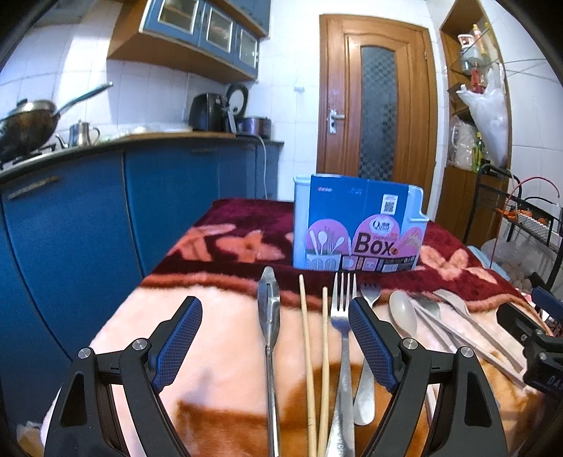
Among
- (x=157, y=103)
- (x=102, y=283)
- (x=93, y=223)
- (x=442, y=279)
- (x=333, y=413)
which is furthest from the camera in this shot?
(x=157, y=103)

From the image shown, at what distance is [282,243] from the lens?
0.338 metres

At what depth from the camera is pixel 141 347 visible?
64 mm

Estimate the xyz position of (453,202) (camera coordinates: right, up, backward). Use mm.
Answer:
(1012, 218, -930)

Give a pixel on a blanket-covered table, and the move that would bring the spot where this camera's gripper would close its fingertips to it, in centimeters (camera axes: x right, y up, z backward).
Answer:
(211,352), offset (-5.2, -5.4, -2.0)

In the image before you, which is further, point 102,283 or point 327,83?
point 327,83

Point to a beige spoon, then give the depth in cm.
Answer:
[403, 313], 18.0 cm

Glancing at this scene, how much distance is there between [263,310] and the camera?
19.1cm

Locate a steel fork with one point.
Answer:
[343, 323]

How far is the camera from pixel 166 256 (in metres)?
0.306

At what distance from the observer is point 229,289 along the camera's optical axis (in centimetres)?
22.5

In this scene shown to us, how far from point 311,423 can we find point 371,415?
0.135ft

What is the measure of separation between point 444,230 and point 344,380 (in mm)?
480

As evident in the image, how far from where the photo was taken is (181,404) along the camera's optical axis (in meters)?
0.104

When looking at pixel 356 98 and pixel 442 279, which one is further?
pixel 356 98

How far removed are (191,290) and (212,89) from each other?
1.691 meters

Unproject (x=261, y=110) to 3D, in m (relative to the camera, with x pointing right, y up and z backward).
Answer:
(-0.117, 1.006, -1.465)

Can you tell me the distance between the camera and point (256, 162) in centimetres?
123.4

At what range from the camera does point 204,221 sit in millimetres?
408

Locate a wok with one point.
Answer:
[28,123]

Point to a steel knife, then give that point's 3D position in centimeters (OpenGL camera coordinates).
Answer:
(268,316), at (-0.7, -6.7, -18.2)

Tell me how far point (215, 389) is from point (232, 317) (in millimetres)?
75
